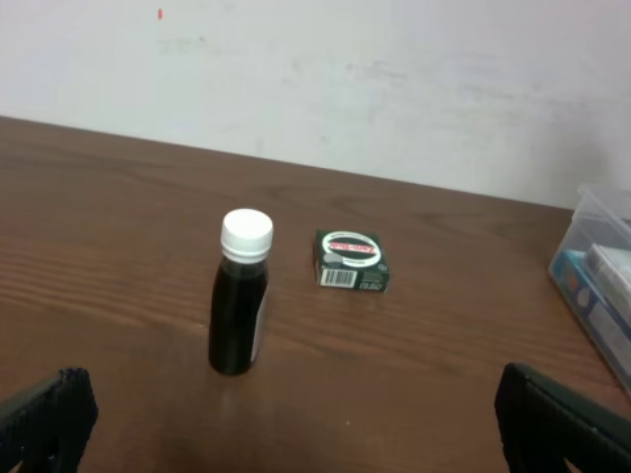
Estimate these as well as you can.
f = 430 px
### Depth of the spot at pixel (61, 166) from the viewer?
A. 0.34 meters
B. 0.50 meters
B

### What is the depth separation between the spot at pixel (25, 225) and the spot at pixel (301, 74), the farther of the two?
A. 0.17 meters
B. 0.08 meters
A

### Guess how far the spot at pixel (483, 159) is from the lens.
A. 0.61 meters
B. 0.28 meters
A

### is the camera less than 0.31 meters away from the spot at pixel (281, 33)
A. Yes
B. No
B

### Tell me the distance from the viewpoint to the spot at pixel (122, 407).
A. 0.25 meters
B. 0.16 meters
A

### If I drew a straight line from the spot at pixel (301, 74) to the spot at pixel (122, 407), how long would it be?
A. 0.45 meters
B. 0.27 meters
A

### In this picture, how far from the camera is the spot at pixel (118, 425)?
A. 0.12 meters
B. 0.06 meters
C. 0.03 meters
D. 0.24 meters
D

